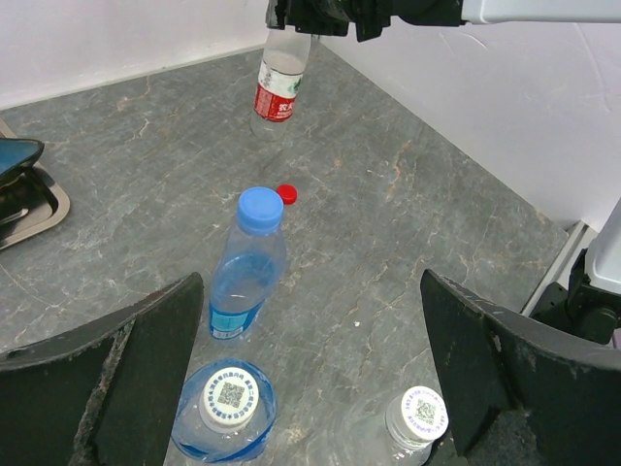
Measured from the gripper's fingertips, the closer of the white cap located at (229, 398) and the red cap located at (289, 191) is the white cap.
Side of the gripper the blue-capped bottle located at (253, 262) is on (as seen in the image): left
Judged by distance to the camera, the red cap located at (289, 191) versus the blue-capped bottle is farther.
